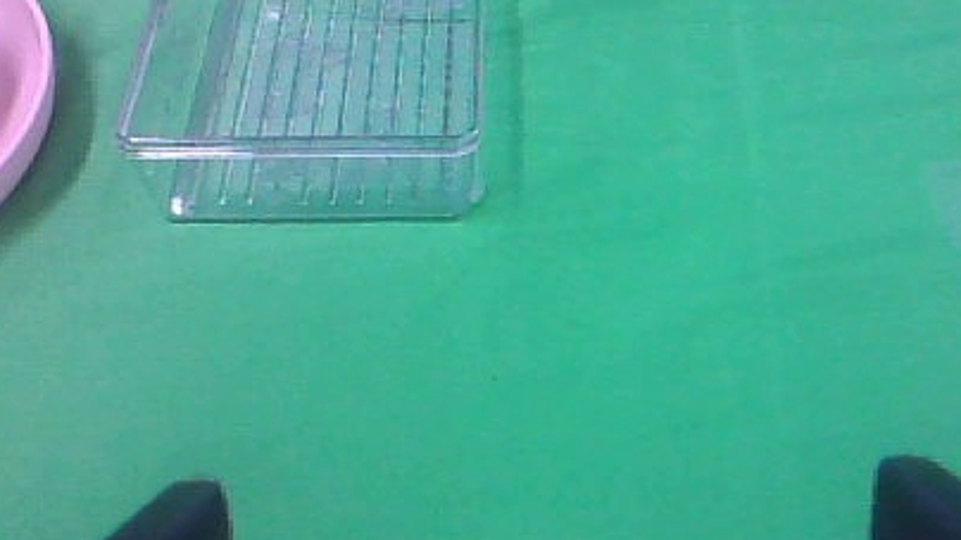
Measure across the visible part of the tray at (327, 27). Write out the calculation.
Actual size ≈ 14.3 cm
Edges: (145, 35), (485, 31)
Size in pixels = √((485 - 145)² + (35 - 31)²) = 340 px
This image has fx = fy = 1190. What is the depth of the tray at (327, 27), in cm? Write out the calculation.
Distance from the camera = focal length · actual size / size in pixels = 1190 · 14.3 / 340 = 50.0 cm
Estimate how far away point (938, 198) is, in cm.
47.5
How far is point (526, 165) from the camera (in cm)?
48.6
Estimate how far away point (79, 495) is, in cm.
39.0
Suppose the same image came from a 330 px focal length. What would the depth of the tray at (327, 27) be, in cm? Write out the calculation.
Distance from the camera = focal length · actual size / size in pixels = 330 · 14.3 / 340 = 13.9 cm
